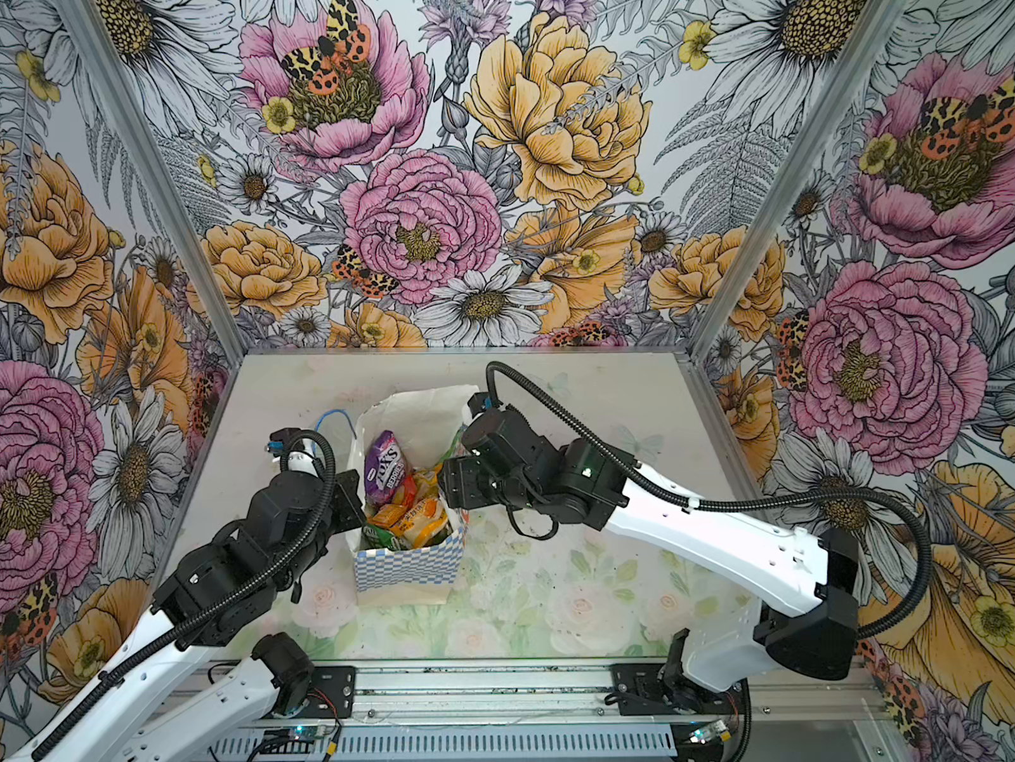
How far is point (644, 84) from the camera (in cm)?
82.2
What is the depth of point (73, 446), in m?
0.72
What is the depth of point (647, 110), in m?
0.85
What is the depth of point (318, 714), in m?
0.73
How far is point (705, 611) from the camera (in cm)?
84.1
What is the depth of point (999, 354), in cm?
60.0
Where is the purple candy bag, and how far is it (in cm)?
(386, 470), 88.1 cm
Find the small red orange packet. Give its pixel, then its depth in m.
(410, 491), 0.832 m
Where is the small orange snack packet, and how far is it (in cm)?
(387, 517), 80.5 cm
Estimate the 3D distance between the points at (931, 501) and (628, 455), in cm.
54.6
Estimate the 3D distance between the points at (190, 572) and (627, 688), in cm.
66.7
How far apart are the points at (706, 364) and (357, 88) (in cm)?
103.6
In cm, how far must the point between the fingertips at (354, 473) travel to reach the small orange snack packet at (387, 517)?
15.3
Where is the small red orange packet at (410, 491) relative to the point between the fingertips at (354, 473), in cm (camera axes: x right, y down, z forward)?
6.7, 5.4, 14.5
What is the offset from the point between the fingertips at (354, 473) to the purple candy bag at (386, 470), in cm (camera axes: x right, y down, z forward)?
1.9, 2.6, 19.4
